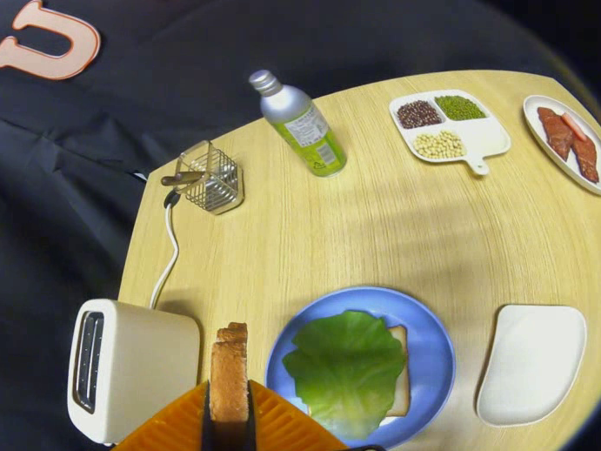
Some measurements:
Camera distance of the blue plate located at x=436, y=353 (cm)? I'd say 23.3 cm.
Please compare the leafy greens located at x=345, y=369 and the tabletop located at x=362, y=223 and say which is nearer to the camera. The leafy greens, I think.
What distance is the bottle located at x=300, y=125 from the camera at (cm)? Depth: 32.5 cm.
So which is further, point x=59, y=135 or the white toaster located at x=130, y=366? point x=59, y=135
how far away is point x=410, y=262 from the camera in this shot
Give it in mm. 307 mm or so.
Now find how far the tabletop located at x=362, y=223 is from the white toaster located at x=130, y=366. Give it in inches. Just about 13.5 in.
